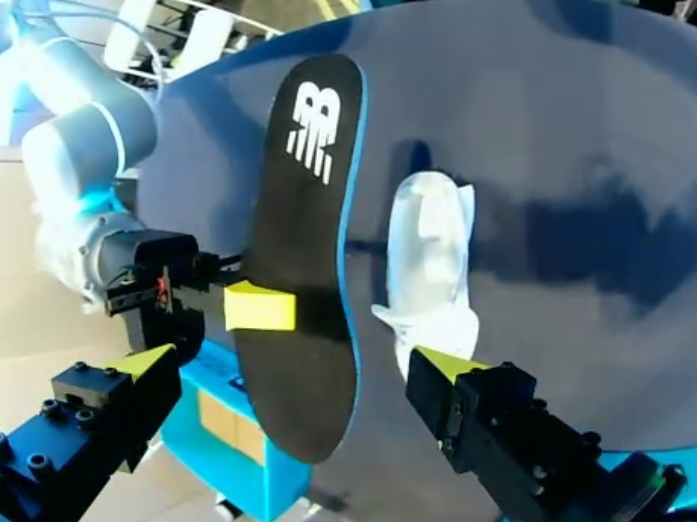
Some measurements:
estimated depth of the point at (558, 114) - 12 in
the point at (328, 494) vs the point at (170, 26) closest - The point at (328, 494)
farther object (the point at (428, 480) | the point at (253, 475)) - The point at (253, 475)
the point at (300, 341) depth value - 7 in
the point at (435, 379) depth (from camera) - 4 in
